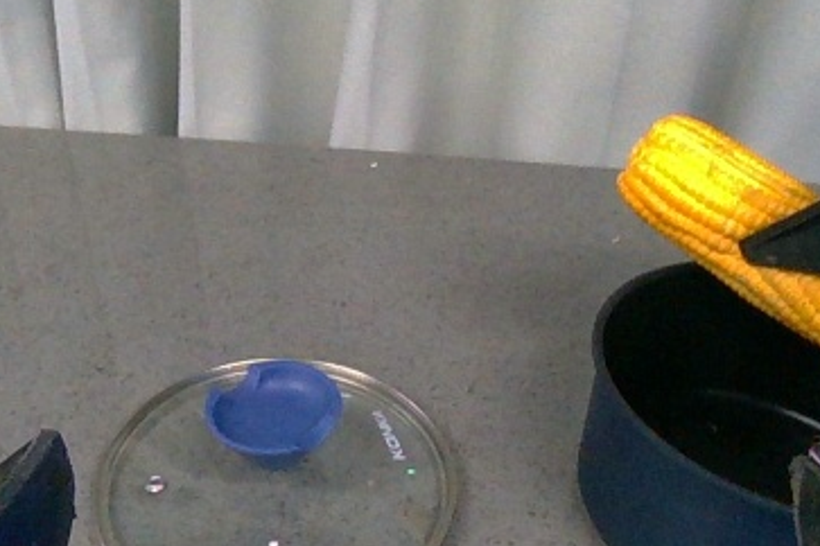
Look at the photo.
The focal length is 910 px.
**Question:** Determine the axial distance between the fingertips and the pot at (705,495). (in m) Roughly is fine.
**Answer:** Roughly 0.17 m.

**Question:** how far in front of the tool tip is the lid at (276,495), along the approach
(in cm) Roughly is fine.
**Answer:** Approximately 24 cm.

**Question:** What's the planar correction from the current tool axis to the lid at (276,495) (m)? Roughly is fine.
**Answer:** Move 0.04 m to the left and 0.23 m down.

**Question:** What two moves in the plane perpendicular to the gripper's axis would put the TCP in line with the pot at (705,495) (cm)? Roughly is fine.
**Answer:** The in-plane displacement from the gripper axis to the pot at (705,495) amounts to 12 cm to the right and 16 cm down.

